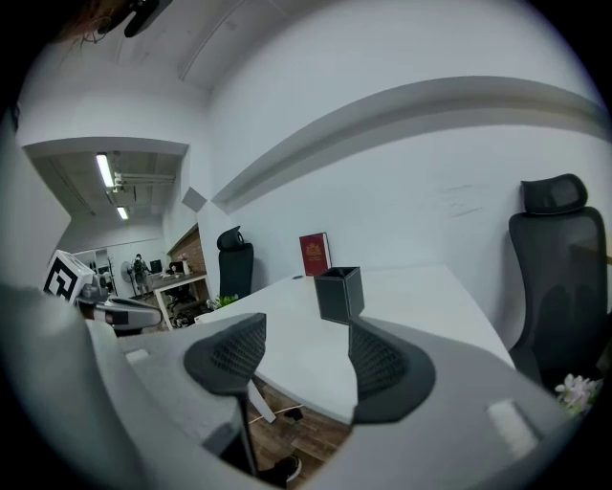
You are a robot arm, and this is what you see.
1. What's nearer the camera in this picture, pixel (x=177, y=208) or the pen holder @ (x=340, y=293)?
The pen holder @ (x=340, y=293).
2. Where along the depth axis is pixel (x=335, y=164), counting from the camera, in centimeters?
Pixel (x=335, y=164) sits about 66.9 cm away.
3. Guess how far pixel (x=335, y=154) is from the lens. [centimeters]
About 66.0 cm from the camera.
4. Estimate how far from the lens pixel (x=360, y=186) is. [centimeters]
62.5 cm from the camera.
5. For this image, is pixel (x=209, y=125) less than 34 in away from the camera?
no
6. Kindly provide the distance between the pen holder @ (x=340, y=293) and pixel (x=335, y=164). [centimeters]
My estimate is 63.4 cm.
